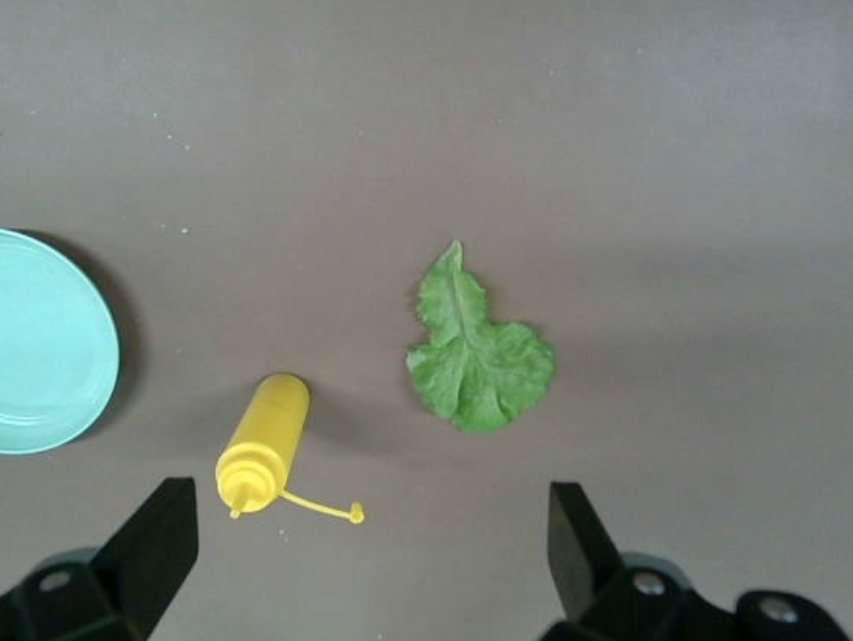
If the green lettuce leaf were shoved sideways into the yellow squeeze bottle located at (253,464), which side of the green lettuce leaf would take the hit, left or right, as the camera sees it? left
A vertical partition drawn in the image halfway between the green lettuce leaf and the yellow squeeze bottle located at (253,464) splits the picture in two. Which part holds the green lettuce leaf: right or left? right
